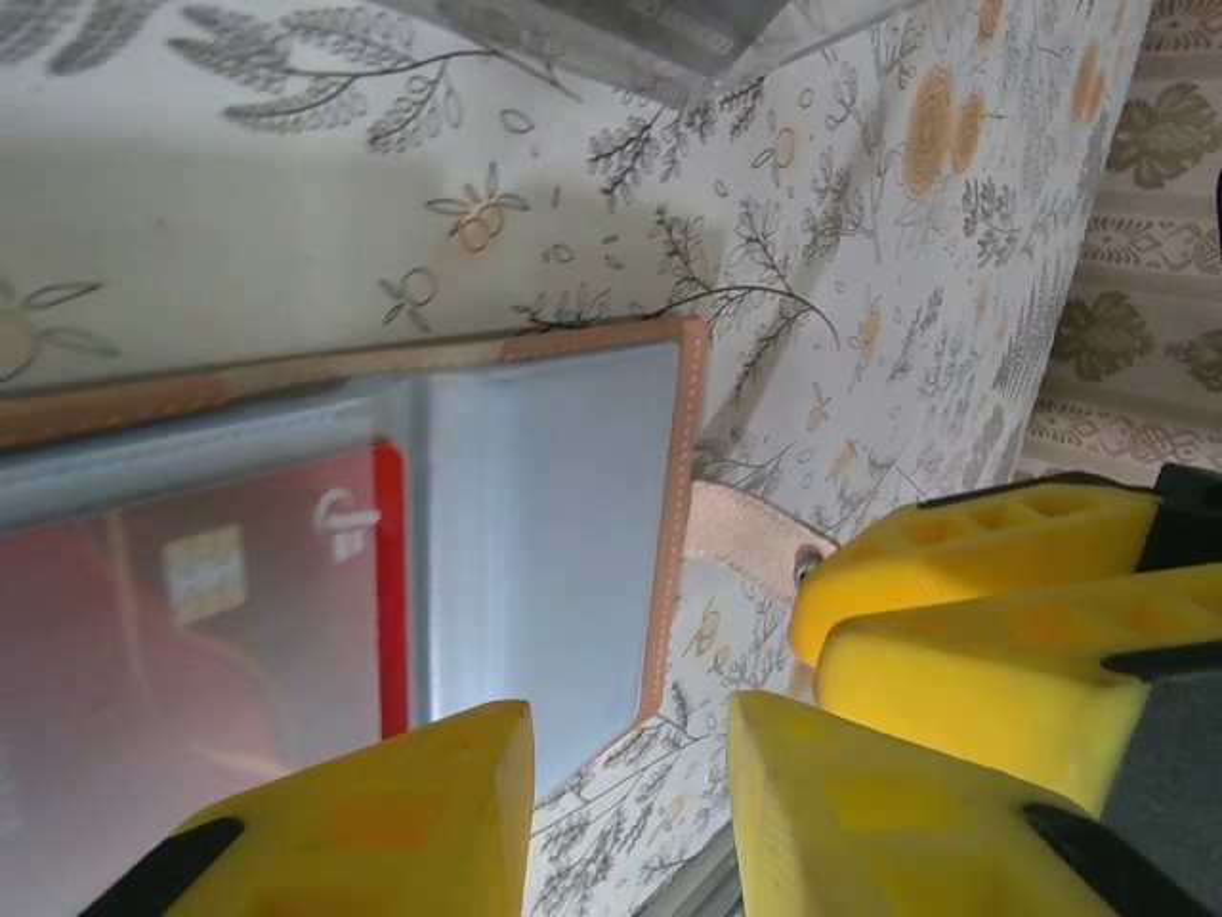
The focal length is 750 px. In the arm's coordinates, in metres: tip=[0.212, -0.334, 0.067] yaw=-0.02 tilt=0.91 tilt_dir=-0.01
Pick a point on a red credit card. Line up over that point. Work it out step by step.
Red credit card: at (205, 640)
Spot straight below the gripper: (429, 615)
Error right in the image ≈ -0.031 m
Error up in the image ≈ 0.015 m (as if seen from straight overhead; perspective puts the point's pixel below the landing spot)
Image right, in the arm's axes = (cos(yaw), sin(yaw)) = (cos(-0.02), sin(-0.02)) = (1.000, -0.020)
Image up, in the arm's axes = (-sin(yaw), cos(yaw)) = (0.020, 1.000)
Move = error right × image right + error up × image up = -0.031 × (1.000, -0.020) + 0.015 × (0.020, 1.000) = (-0.031, 0.016) m
Goal = tip + move = (0.212, -0.334) + (-0.031, 0.016) = (0.181, -0.318) m
Length of the move = √((-0.031)² + 0.016²) = 0.035 m
Already lined up (within 0.02 m)? 0.035 ≥ 0.02, so no
